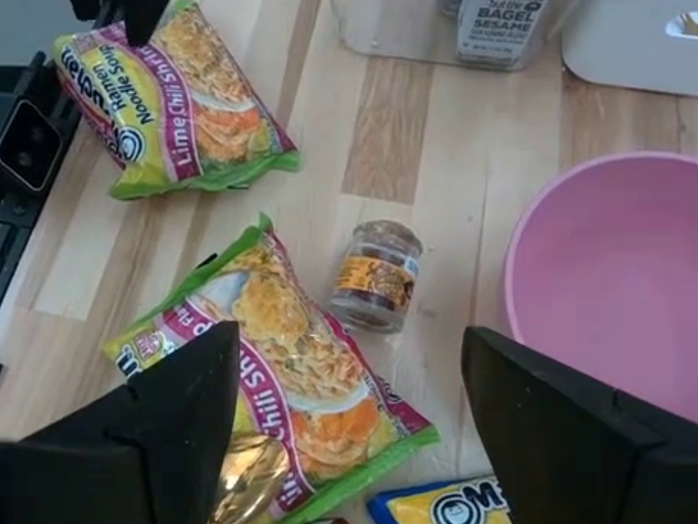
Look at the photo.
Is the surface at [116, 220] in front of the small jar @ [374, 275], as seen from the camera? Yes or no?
no
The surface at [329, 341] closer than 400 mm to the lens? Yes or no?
yes
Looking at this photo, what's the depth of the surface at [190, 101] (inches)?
11.4 in
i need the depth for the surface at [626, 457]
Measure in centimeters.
6.2 cm
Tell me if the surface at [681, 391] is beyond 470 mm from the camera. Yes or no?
no
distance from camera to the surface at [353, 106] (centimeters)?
33.8 cm
